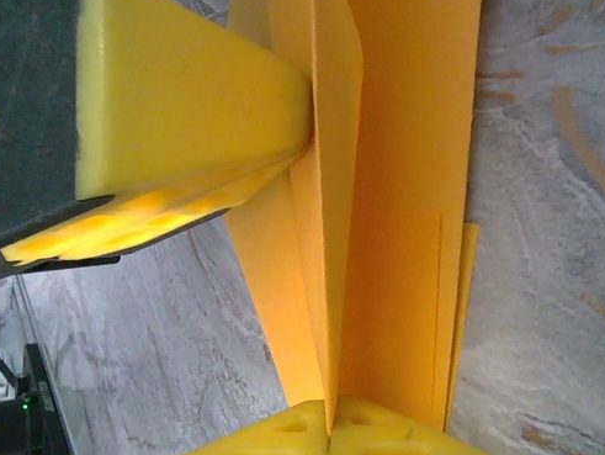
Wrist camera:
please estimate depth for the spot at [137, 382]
Estimated at 218mm.
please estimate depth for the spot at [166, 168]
Estimated at 76mm.
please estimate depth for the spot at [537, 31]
Estimated at 71mm.
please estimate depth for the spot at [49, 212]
Estimated at 72mm.
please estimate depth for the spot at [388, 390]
Estimated at 88mm.
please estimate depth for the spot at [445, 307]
Estimated at 81mm.
